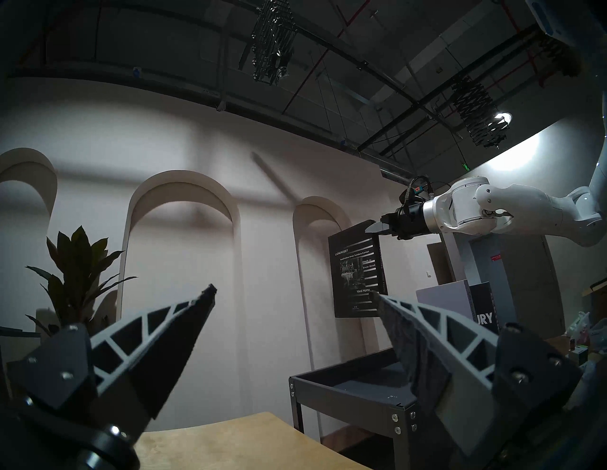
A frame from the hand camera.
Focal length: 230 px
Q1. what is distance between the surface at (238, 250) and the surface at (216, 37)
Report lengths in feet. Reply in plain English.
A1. Around 10.7 feet.

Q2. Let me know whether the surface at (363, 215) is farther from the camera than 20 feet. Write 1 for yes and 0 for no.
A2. 0

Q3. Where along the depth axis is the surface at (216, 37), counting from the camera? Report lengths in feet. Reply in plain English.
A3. Maybe 9.6 feet.

